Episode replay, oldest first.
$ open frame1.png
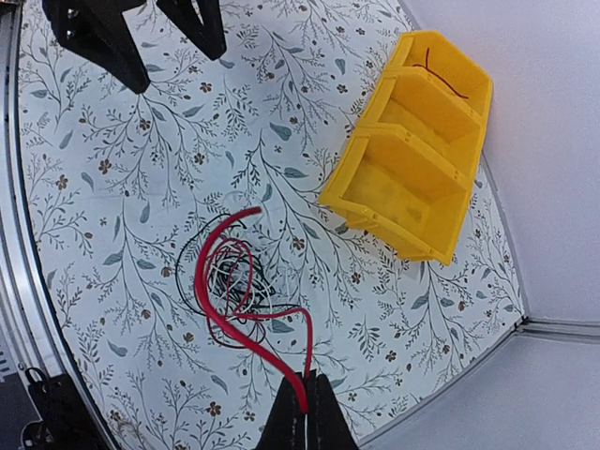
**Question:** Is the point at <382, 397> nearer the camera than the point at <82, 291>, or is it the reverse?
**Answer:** point at <82, 291>

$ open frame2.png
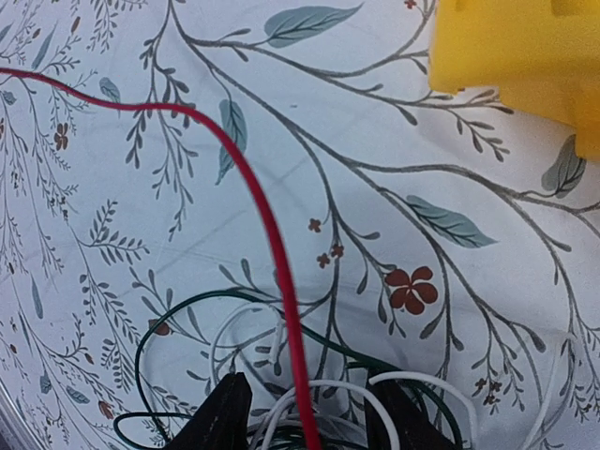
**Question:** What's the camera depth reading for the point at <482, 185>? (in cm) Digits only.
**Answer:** 8.2

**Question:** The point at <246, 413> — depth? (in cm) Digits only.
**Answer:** 9.5

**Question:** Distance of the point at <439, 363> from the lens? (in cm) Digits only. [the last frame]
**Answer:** 8.9

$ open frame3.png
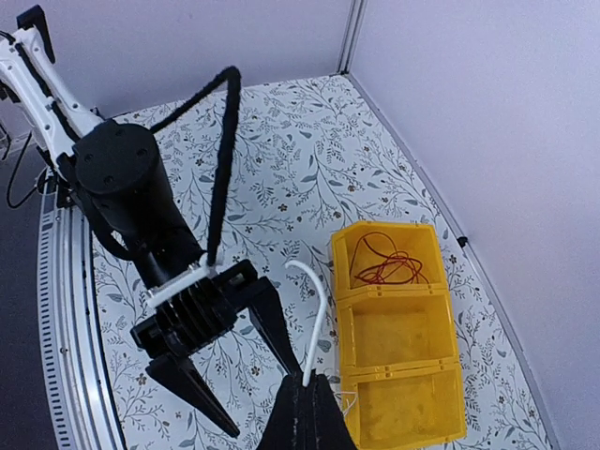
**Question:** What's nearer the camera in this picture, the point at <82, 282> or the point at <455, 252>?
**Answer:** point at <82, 282>

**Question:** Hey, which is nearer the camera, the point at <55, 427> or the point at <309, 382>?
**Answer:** point at <309, 382>

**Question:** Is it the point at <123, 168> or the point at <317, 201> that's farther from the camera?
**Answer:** point at <317, 201>

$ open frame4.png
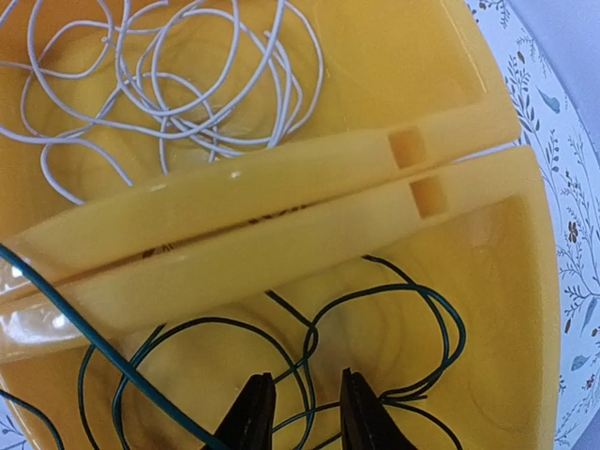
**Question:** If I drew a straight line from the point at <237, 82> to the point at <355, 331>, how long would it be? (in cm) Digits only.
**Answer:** 11.4

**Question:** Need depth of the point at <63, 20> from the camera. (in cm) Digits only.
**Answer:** 10.2

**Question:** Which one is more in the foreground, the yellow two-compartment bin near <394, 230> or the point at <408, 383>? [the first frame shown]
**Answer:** yellow two-compartment bin near <394, 230>

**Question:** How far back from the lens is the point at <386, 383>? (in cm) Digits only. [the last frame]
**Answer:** 12.8

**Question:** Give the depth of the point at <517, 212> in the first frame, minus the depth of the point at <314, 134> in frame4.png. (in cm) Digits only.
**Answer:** 38.4

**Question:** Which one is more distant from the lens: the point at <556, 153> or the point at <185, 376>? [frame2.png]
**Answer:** point at <185, 376>

